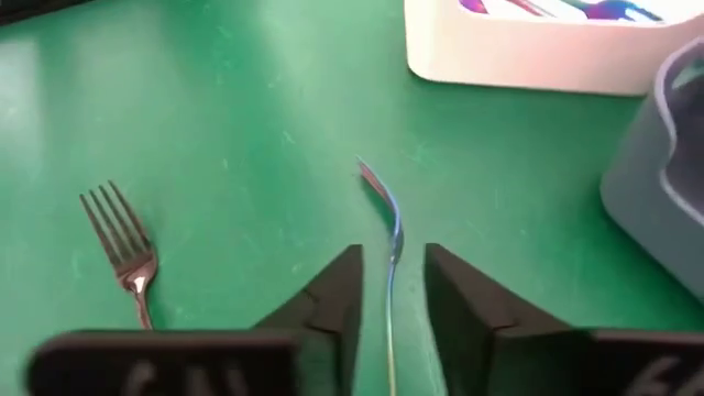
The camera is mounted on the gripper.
Would the test x > width / 2 evaluate to true for the white rectangular bin located at (x=518, y=59)? Answer: yes
Does dragging the white rectangular bin located at (x=518, y=59) leftward take it away from the middle of the image? Answer: no
